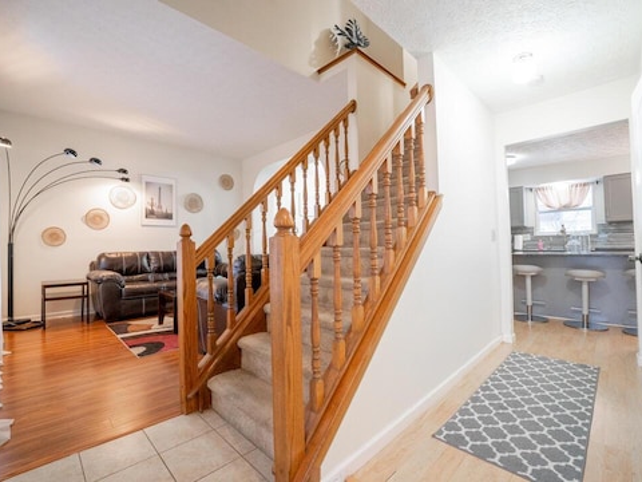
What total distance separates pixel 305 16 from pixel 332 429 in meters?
4.38

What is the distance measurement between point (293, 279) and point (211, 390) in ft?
3.88

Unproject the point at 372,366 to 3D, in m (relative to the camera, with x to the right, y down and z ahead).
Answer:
(0.25, 0.63, 1.53)

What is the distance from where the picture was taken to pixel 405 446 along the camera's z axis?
162cm

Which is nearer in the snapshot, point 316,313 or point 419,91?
point 316,313

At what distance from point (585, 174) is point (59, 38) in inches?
275

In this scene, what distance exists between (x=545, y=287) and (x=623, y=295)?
0.77 metres

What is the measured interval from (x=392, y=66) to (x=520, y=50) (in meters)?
2.70

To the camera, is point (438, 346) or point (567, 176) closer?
point (438, 346)

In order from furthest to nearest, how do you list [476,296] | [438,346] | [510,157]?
[510,157] → [476,296] → [438,346]

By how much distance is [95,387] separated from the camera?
2199mm

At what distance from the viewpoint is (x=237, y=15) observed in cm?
290

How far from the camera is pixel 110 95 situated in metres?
3.68

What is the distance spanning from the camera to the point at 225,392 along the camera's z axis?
1.77m

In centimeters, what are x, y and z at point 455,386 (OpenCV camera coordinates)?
(100, 109, 231)

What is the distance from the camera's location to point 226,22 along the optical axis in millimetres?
2802

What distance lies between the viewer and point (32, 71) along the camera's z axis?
3145 mm

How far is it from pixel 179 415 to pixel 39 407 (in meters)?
1.00

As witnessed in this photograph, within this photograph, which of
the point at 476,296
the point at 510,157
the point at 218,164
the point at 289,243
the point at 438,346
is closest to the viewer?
the point at 289,243

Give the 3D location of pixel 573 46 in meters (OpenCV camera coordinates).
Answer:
(1.78, -1.38, 2.23)

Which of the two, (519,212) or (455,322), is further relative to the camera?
(519,212)

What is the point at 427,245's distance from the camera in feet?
6.66

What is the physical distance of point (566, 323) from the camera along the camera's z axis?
4.11m
